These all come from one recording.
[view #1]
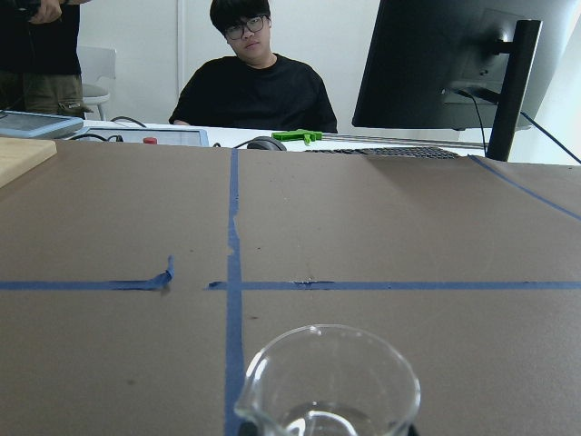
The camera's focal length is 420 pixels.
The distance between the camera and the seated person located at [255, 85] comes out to one hundred fifty centimetres.
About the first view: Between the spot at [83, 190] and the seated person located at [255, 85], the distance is one hundred fifteen centimetres.
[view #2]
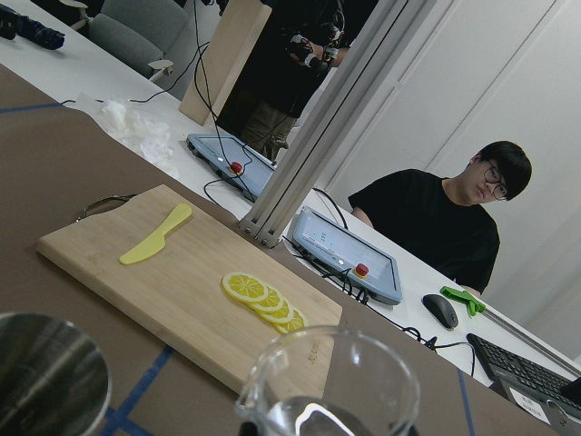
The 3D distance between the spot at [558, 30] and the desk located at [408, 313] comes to one hundred ninety-four centimetres.
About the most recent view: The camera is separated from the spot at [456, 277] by one hundred fifty-three centimetres.
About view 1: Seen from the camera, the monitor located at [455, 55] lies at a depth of seventy-five centimetres.
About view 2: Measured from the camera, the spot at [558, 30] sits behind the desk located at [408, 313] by one hundred twelve centimetres.
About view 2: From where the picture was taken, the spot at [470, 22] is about two hundred eighteen centimetres away.
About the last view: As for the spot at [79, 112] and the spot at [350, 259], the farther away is the spot at [350, 259].
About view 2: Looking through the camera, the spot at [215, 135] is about one hundred twenty centimetres away.
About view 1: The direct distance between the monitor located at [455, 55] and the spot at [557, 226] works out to forty-one centimetres.
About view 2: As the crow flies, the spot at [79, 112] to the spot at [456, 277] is one hundred thirty-three centimetres.
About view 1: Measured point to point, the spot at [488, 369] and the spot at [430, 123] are sixty-four centimetres apart.
